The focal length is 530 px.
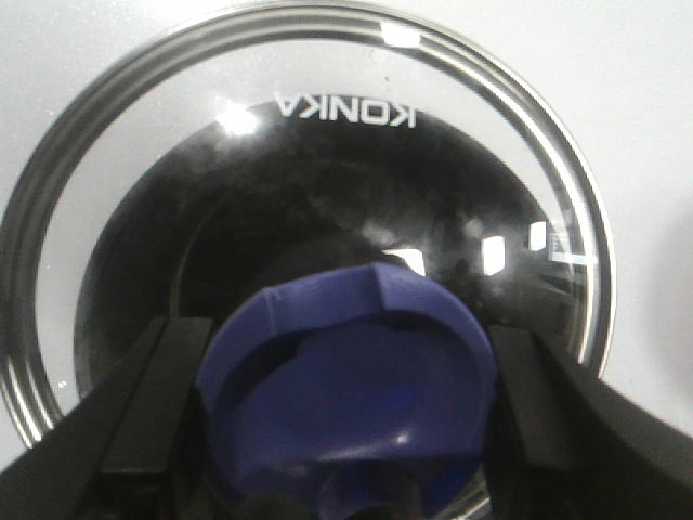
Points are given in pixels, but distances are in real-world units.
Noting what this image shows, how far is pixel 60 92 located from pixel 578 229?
0.244m

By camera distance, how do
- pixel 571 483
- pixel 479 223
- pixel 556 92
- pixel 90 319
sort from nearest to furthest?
pixel 571 483 < pixel 90 319 < pixel 479 223 < pixel 556 92

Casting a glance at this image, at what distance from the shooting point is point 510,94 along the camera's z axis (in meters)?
0.219

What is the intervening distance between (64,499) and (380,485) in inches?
1.78

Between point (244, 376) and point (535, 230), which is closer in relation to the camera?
point (244, 376)

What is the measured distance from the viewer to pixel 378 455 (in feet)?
0.287

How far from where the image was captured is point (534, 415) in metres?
0.088

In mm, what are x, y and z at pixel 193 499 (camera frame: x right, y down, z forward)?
(-25, 42, 86)

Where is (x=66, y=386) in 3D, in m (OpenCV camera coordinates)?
(-0.113, 0.060, 0.215)

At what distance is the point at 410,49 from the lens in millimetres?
217

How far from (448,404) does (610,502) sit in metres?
0.027

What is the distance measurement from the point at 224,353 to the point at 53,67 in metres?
0.232

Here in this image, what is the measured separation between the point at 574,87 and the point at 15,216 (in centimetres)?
26.2

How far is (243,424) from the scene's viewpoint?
90 mm

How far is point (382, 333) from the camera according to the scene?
91 mm

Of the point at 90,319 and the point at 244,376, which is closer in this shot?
the point at 244,376

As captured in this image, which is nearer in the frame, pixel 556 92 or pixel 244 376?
pixel 244 376

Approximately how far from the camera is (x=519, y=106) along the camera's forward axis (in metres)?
0.219

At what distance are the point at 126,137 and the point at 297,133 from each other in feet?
0.253

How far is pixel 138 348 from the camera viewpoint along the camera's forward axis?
9.7 cm

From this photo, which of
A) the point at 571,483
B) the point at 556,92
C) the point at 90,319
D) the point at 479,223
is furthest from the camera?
the point at 556,92

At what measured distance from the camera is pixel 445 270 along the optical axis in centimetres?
20.1

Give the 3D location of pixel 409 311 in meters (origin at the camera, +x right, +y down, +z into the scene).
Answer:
(0.010, 0.012, 0.088)
